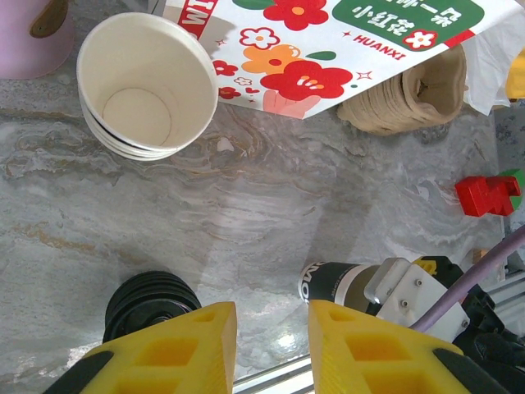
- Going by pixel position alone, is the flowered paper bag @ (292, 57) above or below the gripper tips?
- above
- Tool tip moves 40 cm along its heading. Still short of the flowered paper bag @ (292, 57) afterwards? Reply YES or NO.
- NO
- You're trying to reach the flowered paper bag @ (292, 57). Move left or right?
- right
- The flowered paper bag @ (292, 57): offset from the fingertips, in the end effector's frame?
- right 1.9 cm, up 6.1 cm, forward 24.6 cm
